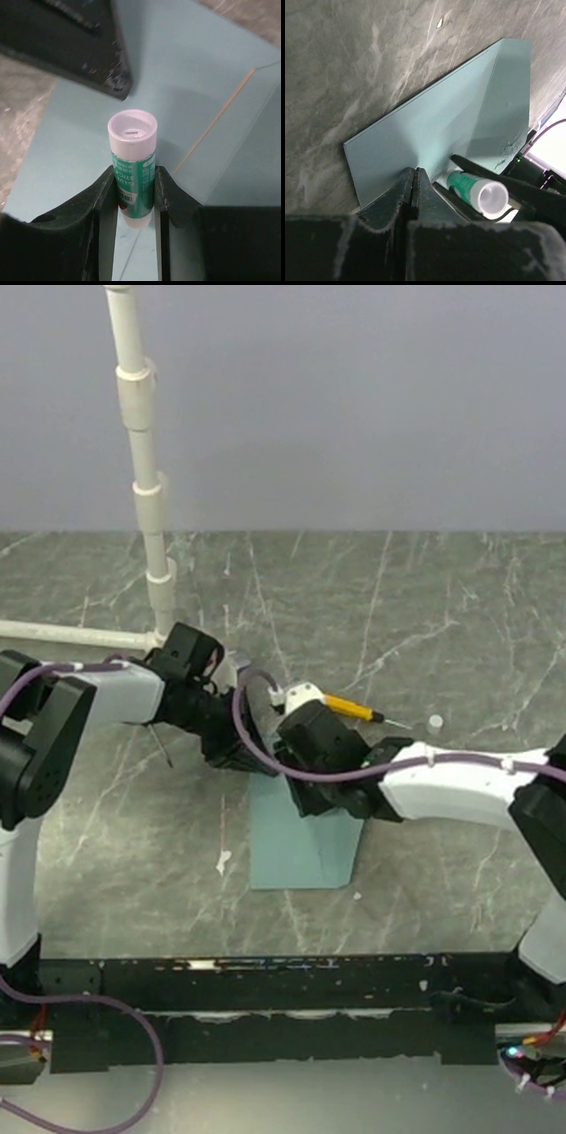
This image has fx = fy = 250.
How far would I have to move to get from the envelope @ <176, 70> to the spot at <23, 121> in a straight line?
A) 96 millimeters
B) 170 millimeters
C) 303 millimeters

A

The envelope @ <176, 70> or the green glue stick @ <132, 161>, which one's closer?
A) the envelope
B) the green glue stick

B

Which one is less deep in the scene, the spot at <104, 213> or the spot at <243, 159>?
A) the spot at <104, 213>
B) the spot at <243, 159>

A

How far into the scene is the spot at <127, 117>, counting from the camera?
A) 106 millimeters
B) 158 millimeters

A

